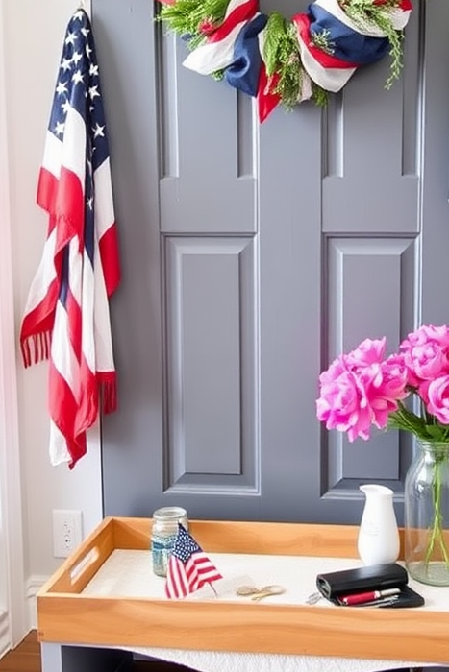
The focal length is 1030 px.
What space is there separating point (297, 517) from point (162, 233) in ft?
2.40

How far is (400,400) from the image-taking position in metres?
2.01

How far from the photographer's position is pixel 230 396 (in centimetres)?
240

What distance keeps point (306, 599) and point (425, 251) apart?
0.80 metres

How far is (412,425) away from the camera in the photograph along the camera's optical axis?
200cm

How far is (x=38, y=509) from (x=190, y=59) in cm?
116

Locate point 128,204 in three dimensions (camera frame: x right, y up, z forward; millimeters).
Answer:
(-221, 306, 2384)

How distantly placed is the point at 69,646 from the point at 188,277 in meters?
0.86

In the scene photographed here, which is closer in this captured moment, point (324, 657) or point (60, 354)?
point (324, 657)

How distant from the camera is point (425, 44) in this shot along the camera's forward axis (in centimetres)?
220

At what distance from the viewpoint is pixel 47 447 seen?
8.36ft

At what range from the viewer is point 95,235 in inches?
92.9

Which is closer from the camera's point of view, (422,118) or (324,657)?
(324,657)

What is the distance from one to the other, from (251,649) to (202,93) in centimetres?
120

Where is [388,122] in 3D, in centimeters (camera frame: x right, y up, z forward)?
(36, 47, 224)

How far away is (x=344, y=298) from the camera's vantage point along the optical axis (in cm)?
231

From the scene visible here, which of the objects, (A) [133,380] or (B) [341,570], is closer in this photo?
(B) [341,570]

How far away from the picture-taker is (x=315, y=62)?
2.15 m

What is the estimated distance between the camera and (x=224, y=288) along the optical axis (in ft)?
7.76

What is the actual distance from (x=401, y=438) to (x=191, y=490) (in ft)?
1.66

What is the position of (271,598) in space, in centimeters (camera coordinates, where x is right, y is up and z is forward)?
(9, -52, 204)
